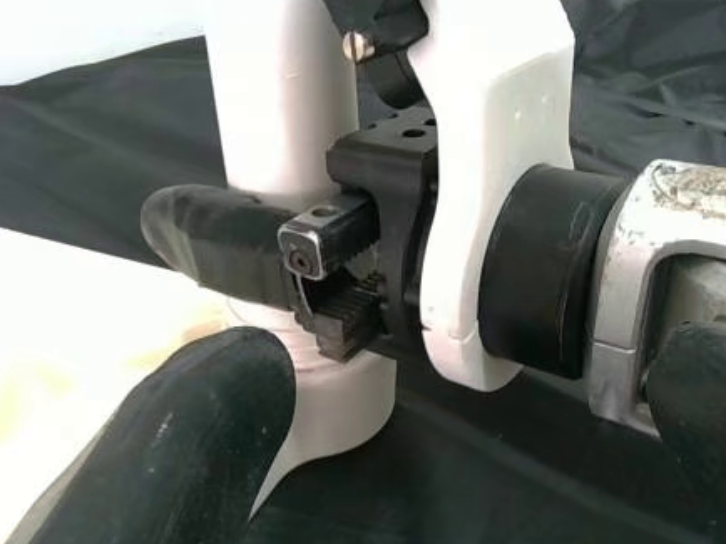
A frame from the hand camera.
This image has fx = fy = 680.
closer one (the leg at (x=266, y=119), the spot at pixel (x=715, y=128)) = the leg at (x=266, y=119)
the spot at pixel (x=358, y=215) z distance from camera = 15.0 cm
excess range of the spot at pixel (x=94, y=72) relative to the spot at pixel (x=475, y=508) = 38.1 cm
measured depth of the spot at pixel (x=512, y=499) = 23.4 cm
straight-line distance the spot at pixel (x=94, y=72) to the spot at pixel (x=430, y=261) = 56.0 cm
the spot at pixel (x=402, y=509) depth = 23.5 cm
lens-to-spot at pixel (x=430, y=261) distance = 13.9 cm
